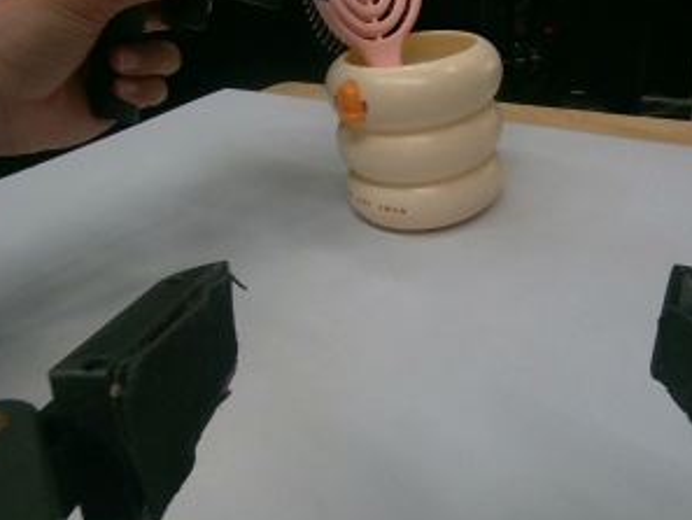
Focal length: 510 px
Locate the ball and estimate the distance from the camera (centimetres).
No ball in this image
Estimate depth: the spot at pixel 238,239. In centimetres, please. No need to be exact. Number only.
35
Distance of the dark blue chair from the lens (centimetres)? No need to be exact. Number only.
Not in frame
